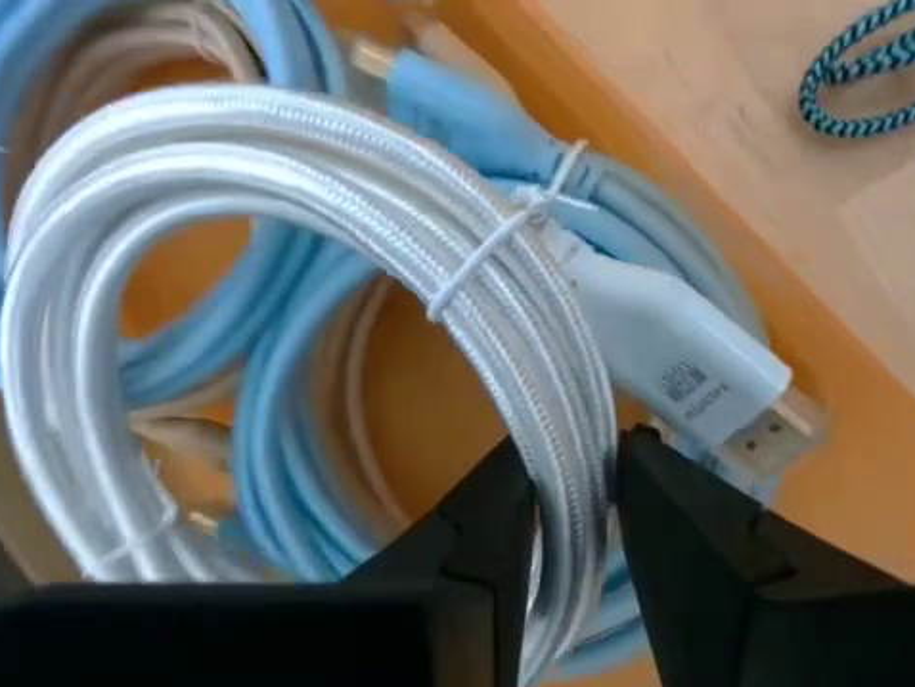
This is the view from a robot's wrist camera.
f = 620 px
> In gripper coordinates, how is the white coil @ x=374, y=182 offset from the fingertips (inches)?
left: 1.2 inches, then up: 1.8 inches, then back: 0.2 inches
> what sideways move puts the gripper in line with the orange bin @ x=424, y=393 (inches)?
left: 1.4 inches
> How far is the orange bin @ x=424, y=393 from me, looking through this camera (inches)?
6.8 inches
